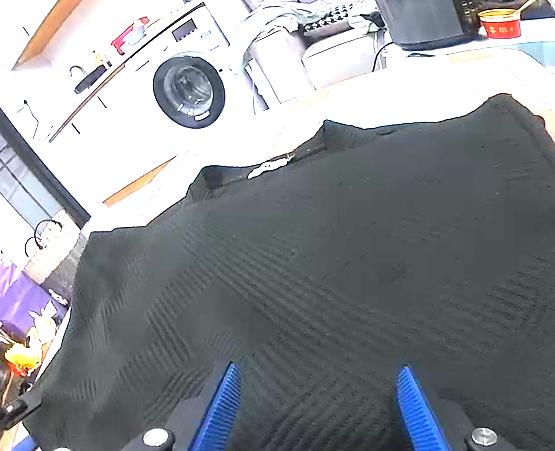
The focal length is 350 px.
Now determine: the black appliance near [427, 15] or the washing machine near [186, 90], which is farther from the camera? the washing machine
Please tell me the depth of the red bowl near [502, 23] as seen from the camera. 652 mm
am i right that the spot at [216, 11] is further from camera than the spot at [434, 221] yes
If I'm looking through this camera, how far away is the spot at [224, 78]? 1937 mm
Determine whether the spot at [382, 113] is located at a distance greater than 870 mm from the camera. no
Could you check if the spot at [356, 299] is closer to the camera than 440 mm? yes
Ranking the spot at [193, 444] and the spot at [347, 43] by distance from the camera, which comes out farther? the spot at [347, 43]
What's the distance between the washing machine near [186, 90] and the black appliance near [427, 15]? 1709 mm
